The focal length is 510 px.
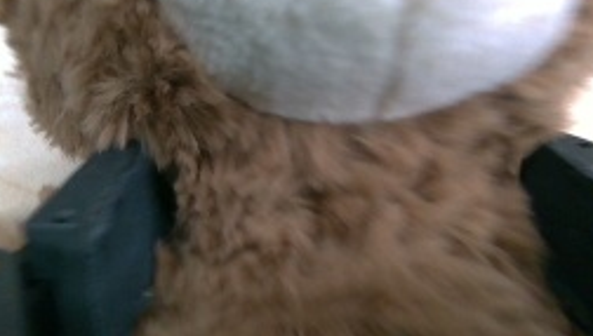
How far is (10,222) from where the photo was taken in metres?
0.158

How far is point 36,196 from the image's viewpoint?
0.160 meters

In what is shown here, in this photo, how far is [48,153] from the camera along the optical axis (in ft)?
0.534

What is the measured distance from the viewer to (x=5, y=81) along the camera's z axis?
16.3cm

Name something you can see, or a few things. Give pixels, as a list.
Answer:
- bear (354, 29)
